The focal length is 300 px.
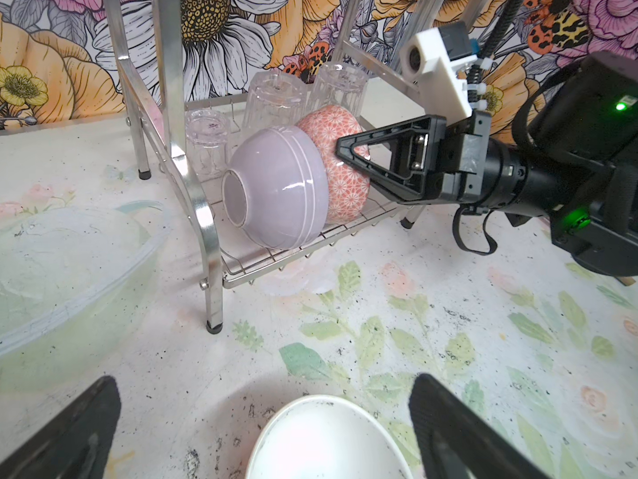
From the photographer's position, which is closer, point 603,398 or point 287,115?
point 287,115

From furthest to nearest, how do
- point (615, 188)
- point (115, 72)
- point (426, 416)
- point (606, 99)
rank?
point (115, 72) → point (615, 188) → point (606, 99) → point (426, 416)

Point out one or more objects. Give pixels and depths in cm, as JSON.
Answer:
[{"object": "orange patterned bowl", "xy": [342, 192], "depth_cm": 27.8}, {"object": "dish rack", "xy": [202, 216], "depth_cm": 19.3}, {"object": "white bowl", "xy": [326, 451], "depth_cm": 25.8}]

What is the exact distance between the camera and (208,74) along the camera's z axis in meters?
0.525

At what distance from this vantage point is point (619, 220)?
0.274 metres

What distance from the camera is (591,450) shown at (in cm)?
34.9

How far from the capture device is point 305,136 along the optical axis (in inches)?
10.39

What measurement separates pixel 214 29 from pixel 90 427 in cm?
57.2

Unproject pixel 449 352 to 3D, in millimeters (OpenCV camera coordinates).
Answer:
(136, 113, 363)

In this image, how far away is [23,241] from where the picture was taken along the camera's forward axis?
0.902 feet

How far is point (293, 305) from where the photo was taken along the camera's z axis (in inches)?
13.22

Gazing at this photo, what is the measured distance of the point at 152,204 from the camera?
1.163ft

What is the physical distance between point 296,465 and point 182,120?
0.258 metres

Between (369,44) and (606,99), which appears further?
(369,44)

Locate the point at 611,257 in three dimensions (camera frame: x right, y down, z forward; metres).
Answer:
(0.226, 0.012, 0.284)

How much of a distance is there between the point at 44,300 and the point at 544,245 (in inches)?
26.35

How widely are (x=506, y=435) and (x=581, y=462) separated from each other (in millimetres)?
70

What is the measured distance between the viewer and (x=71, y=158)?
0.356 meters
